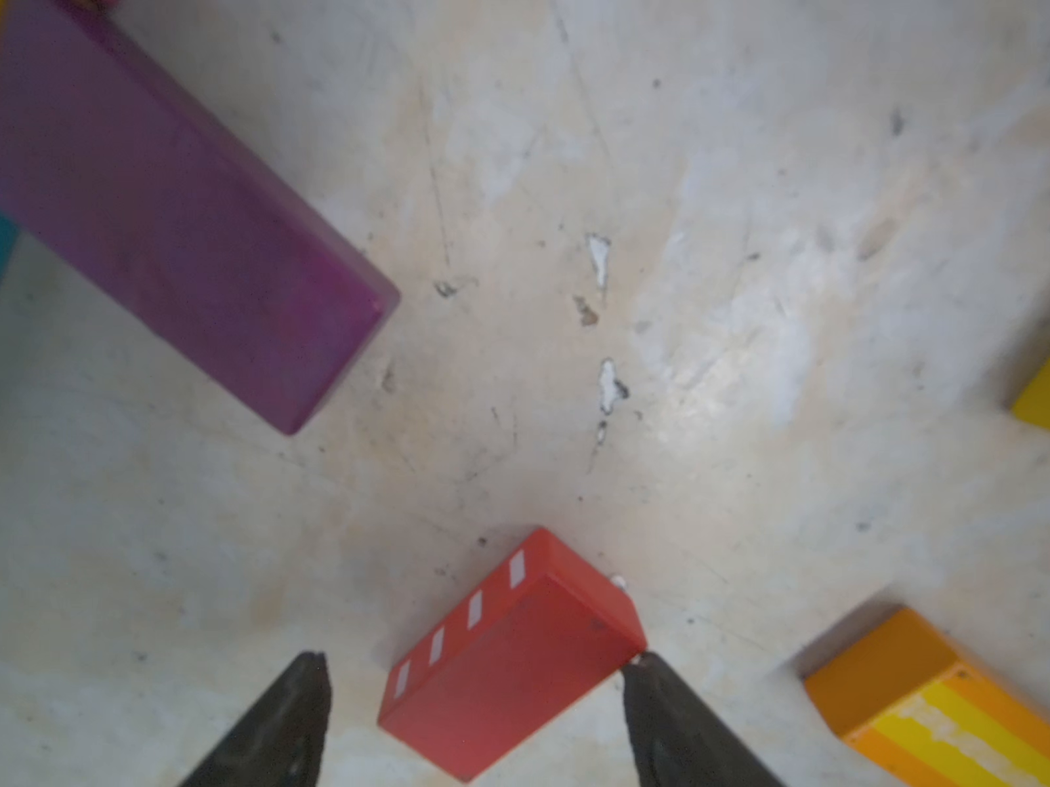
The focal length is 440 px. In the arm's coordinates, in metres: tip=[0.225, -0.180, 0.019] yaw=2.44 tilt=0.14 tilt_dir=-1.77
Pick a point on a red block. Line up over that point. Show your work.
Red block: pixel (543, 629)
Where the gripper would land: (461, 661)
Gap right in the picture ≈ 0.017 m
Gap up in the picture ≈ 0.014 m
Picture right, in the arm's axes = (cos(yaw), sin(yaw)) = (cos(2.44), sin(2.44)) = (-0.764, 0.645)
Picture up, in the arm's axes = (-sin(yaw), cos(yaw)) = (-0.645, -0.764)
Move = gap right × picture right + gap up × picture up = 0.017 × (-0.764, 0.645) + 0.014 × (-0.645, -0.764) = (-0.022, 0.000) m
New position = tip + move = (0.225, -0.180) + (-0.022, 0.000) = (0.203, -0.180) m
Length of the move = √((-0.022)² + 0.000²) = 0.022 m
Lined up before moving (within 0.02 m)? 0.022 ≥ 0.02, so no
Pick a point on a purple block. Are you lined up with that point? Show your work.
Purple block: pixel (109, 165)
Where the gripper would land: (461, 661)
Gap right in the picture ≈ -0.048 m
Gap up in the picture ≈ 0.089 m
Picture right, in the arm's axes = (cos(yaw), sin(yaw)) = (cos(2.44), sin(2.44)) = (-0.764, 0.645)
Picture up, in the arm's axes = (-sin(yaw), cos(yaw)) = (-0.645, -0.764)
Move = gap right × picture right + gap up × picture up = -0.048 × (-0.764, 0.645) + 0.089 × (-0.645, -0.764) = (-0.021, -0.099) m
New position = tip + move = (0.225, -0.180) + (-0.021, -0.099) = (0.204, -0.279) m
Length of the move = √((-0.021)² + (-0.099)²) = 0.101 m
Lined up (within 0.02 m)? 0.101 ≥ 0.02, so no
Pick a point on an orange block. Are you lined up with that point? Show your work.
Orange block: pixel (905, 698)
Where the gripper would land: (461, 661)
Gap right in the picture ≈ 0.089 m
Gap up in the picture ≈ 0.000 m
Picture right, in the arm's axes = (cos(yaw), sin(yaw)) = (cos(2.44), sin(2.44)) = (-0.764, 0.645)
Picture up, in the arm's axes = (-sin(yaw), cos(yaw)) = (-0.645, -0.764)
Move = gap right × picture right + gap up × picture up = 0.089 × (-0.764, 0.645) + 0.000 × (-0.645, -0.764) = (-0.068, 0.057) m
New position = tip + move = (0.225, -0.180) + (-0.068, 0.057) = (0.157, -0.123) m
Length of the move = √((-0.068)² + 0.057²) = 0.089 m
Lined up (within 0.02 m)? 0.089 ≥ 0.02, so no
